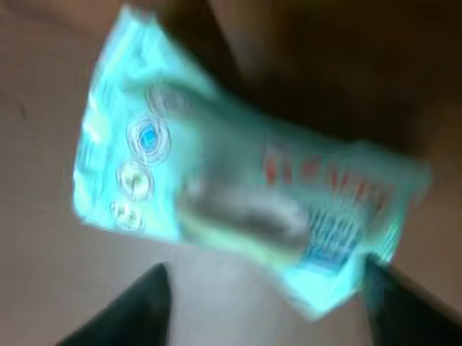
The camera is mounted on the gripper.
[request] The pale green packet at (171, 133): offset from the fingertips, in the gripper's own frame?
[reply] Left by 1.1 inches, up by 1.6 inches and forward by 1.0 inches.
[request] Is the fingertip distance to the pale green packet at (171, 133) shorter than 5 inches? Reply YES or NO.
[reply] YES.
